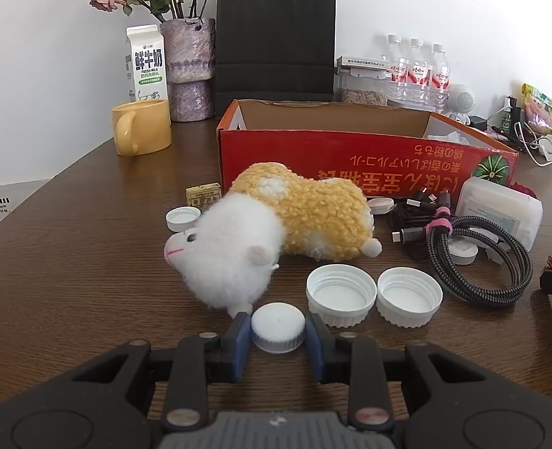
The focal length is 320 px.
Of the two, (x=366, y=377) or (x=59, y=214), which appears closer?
(x=366, y=377)

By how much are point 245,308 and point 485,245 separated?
8.00 inches

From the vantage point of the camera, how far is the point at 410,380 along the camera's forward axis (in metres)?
0.081

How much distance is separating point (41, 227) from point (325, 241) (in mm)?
285

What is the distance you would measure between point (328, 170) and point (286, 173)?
85mm

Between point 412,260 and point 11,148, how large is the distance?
1168 millimetres

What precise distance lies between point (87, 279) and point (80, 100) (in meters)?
0.781

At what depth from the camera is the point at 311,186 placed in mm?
211

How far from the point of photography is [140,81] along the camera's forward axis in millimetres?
575

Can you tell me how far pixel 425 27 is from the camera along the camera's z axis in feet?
2.165

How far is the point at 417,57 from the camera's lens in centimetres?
68.3

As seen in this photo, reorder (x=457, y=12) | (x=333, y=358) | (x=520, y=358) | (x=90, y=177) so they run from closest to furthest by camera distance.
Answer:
1. (x=333, y=358)
2. (x=520, y=358)
3. (x=90, y=177)
4. (x=457, y=12)

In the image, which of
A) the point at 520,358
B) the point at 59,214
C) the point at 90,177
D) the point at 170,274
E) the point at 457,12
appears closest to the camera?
the point at 520,358

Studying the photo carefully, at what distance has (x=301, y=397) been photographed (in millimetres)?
134

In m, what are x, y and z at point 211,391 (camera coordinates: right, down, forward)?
(-0.031, 0.079, 0.137)

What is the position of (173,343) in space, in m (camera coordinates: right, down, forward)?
(-0.056, 0.064, 0.160)

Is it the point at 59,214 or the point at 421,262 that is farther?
the point at 59,214

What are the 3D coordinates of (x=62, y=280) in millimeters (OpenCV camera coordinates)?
(-161, 40, 202)

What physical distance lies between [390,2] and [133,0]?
0.602 m

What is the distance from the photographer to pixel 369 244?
0.666 feet

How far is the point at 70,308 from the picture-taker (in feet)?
0.584

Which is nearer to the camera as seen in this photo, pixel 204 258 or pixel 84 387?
pixel 84 387

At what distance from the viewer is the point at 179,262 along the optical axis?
16.7 centimetres
